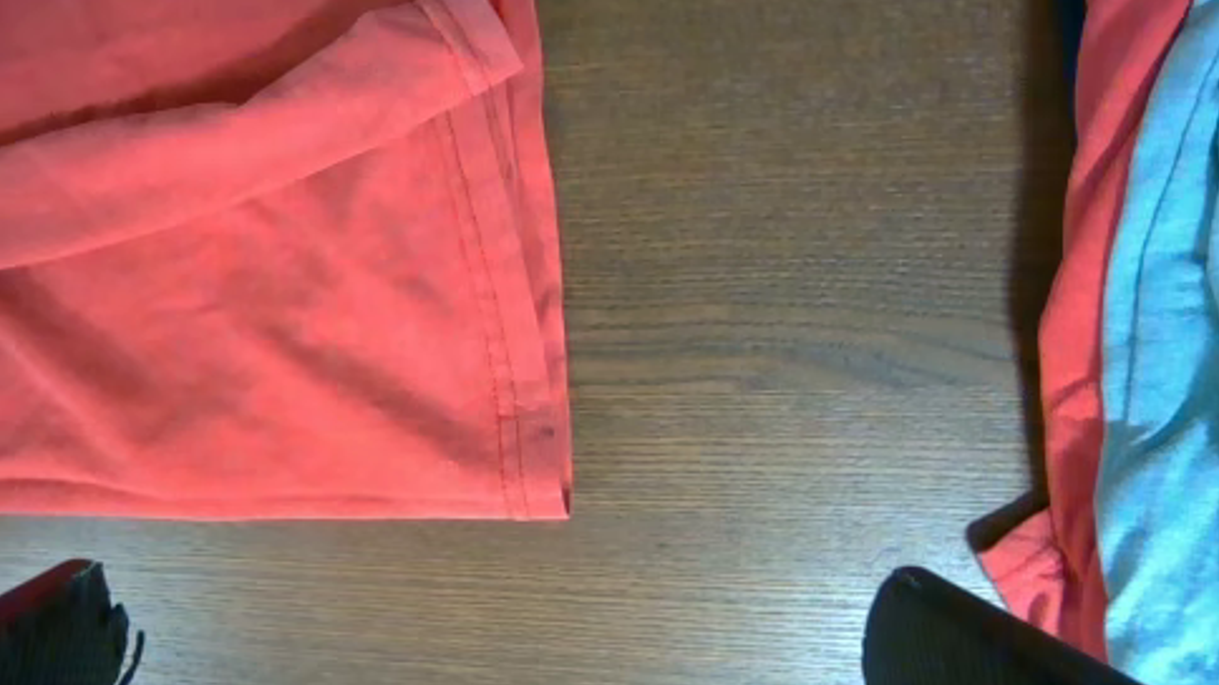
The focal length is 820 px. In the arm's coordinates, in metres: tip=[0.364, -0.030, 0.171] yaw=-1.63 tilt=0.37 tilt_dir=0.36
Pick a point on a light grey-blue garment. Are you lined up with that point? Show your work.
Light grey-blue garment: at (1200, 472)
Going straight down, the gripper lands at: (578, 363)
Offset right in the picture ≈ 0.168 m
Offset up in the picture ≈ -0.019 m
Picture right, in the arm's axes = (cos(yaw), sin(yaw)) = (cos(-1.63), sin(-1.63)) = (-0.059, -0.998)
Picture up, in the arm's axes = (-sin(yaw), cos(yaw)) = (0.998, -0.059)
Move = offset right × picture right + offset up × picture up = 0.168 × (-0.059, -0.998) + (-0.019) × (0.998, -0.059) = (-0.029, -0.167) m
Target = tip + move = (0.364, -0.030) + (-0.029, -0.167) = (0.335, -0.197) m
Distance to move = √((-0.029)² + (-0.167)²) = 0.169 m
Lined up (within 0.02 m)? 0.169 ≥ 0.02, so no
